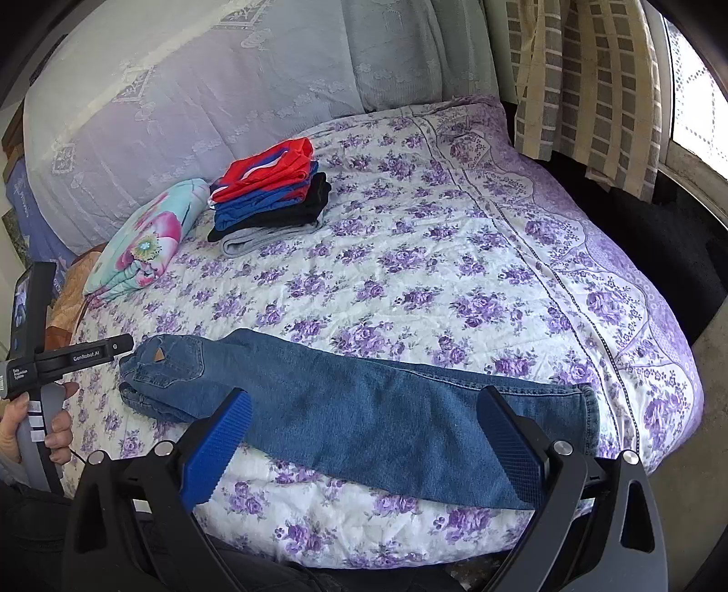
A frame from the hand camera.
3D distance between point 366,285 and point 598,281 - 371 mm.
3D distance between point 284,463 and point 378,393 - 129 mm.
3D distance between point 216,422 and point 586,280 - 468 mm.
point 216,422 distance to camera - 85 mm.
